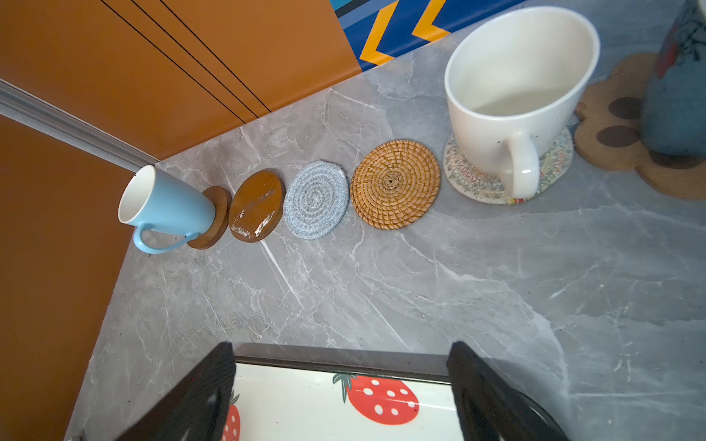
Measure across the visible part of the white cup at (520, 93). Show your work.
Actual span ≈ 8.4 cm
Edge pixels: (449, 59), (569, 117)
Span in pixels = √((569 - 449)² + (117 - 59)²) = 133 px
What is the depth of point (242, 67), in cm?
41.7
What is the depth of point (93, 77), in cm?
44.3
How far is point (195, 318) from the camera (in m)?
0.378
